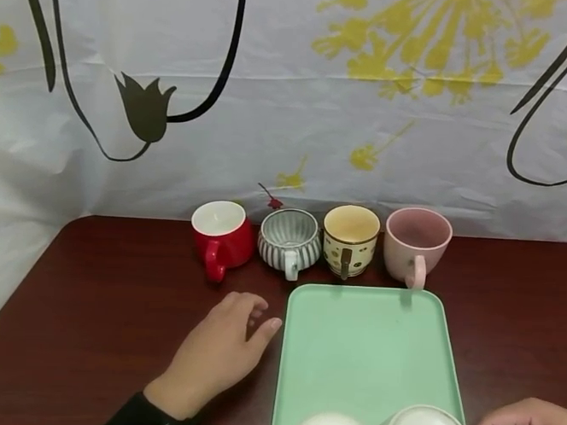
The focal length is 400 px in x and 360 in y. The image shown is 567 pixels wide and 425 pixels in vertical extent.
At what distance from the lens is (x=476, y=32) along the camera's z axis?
422 mm

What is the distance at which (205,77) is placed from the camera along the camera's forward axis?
0.485m

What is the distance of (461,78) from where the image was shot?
0.464 metres

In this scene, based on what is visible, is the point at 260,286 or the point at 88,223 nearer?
the point at 260,286

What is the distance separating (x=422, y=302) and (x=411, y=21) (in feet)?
1.283

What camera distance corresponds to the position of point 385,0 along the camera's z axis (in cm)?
40.6

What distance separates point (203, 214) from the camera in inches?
23.90

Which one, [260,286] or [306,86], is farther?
[260,286]

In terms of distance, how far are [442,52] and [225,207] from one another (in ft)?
1.181

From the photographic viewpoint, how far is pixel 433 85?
0.477m

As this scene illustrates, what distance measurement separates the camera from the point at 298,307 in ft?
1.807

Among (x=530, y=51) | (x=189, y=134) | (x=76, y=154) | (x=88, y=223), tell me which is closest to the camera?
(x=530, y=51)

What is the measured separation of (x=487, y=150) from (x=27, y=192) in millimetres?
649

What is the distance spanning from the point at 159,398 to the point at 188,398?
0.027 meters

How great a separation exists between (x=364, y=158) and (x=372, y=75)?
0.134 meters

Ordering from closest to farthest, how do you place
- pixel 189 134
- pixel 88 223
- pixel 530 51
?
pixel 530 51
pixel 189 134
pixel 88 223

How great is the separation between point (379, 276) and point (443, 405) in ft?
0.779

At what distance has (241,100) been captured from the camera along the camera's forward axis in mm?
505

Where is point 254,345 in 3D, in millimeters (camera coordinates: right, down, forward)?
(-31, 162, 432)

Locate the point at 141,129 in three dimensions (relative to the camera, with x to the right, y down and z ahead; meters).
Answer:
(-0.183, -0.118, 0.557)

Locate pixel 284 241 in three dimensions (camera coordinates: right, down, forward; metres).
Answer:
(0.002, 0.052, 0.633)

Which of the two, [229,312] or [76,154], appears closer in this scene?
[229,312]

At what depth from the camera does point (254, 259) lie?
654 millimetres
